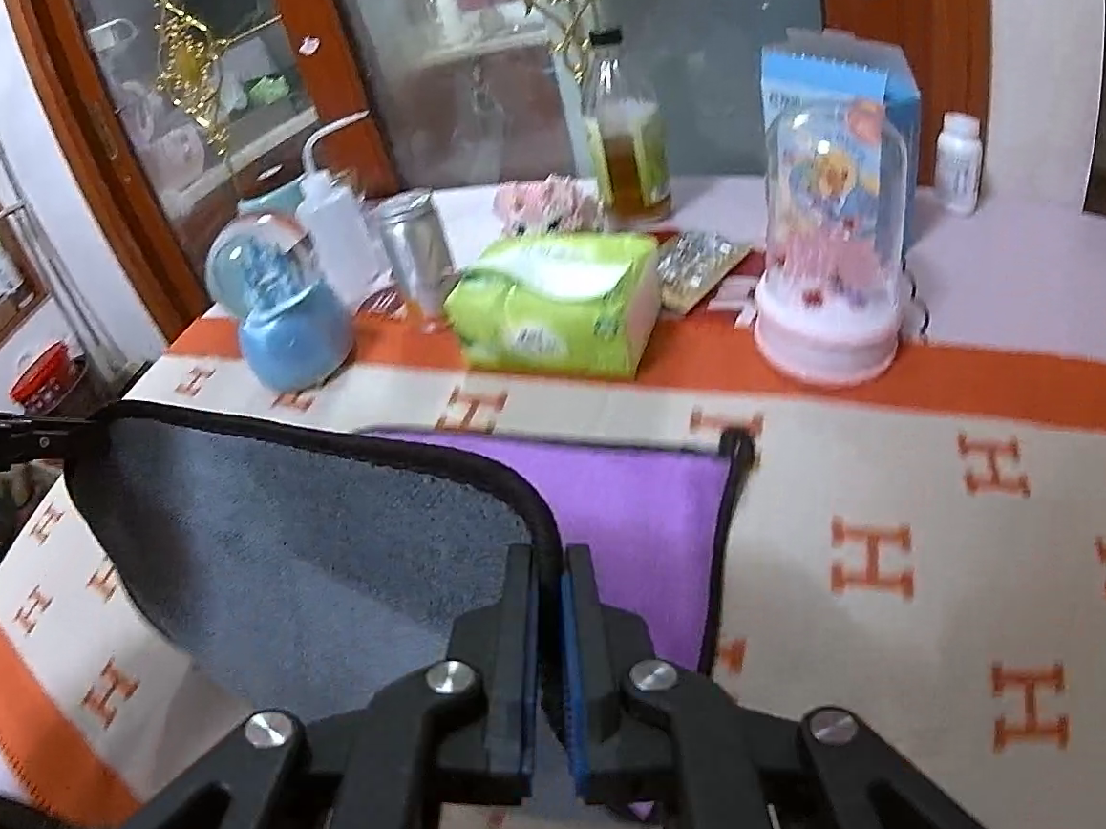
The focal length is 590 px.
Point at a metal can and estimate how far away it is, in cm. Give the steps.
Pixel: (413, 235)
Edge pixels: (391, 266), (449, 248)
Apparent size = √((449 - 391)² + (266 - 248)²) = 61 px
Actual size ≈ 5.0 cm
Distance from the camera = focal length · actual size / apparent size = 590 · 5.0 / 61 = 48.4 cm
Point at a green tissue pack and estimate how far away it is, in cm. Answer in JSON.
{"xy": [567, 305], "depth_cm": 37.1}
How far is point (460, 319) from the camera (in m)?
0.409
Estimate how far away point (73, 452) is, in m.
0.215
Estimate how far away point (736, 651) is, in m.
0.245
